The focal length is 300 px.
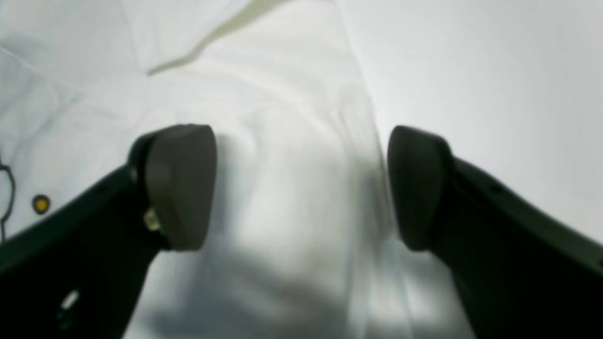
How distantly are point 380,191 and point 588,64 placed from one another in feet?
0.319

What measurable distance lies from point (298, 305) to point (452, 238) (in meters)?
0.058

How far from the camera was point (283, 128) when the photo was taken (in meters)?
0.117

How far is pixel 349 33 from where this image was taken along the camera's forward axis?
0.137 metres

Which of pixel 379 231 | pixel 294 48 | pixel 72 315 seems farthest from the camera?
pixel 294 48

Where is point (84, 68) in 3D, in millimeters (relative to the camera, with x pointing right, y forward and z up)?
(-125, 169, 58)

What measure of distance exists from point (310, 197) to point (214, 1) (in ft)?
0.384

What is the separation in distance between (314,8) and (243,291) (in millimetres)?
130

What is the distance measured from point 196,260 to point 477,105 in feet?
0.425

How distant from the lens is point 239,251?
0.362ft

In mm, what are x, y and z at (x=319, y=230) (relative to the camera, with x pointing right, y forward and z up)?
(7, 106, -21)

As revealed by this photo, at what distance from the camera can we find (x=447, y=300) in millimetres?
119

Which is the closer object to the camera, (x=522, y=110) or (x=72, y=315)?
(x=72, y=315)

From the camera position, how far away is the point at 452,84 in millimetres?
124

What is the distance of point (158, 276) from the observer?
12.7 cm

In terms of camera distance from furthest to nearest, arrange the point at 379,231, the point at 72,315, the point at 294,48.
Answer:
the point at 294,48
the point at 379,231
the point at 72,315

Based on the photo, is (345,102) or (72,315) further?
(345,102)

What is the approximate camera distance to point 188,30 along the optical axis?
153mm

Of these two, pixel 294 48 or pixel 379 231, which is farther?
pixel 294 48

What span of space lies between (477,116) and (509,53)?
0.029 m

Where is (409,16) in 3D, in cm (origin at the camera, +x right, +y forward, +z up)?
(4.8, 13.1, 6.8)

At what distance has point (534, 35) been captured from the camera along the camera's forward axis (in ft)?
0.388

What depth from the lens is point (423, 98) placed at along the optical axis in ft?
0.415
